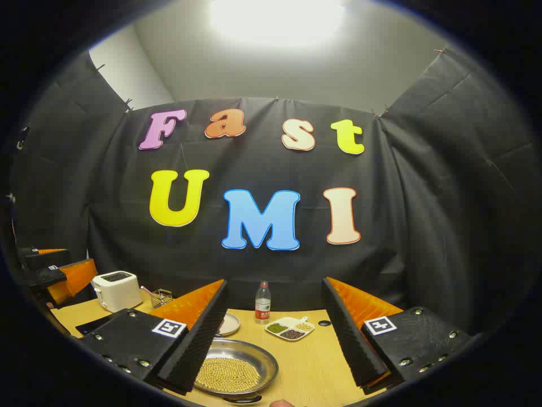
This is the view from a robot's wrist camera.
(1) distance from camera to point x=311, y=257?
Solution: 76.4 centimetres.
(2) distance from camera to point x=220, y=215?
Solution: 81.1 centimetres.
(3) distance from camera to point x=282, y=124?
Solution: 93.0 centimetres.
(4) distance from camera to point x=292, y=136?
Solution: 91.3 centimetres.
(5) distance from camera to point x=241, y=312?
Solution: 67.0 centimetres.
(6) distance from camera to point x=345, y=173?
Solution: 85.1 centimetres.
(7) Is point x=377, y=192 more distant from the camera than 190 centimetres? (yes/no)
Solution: No.
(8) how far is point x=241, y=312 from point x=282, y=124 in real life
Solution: 111.3 centimetres.
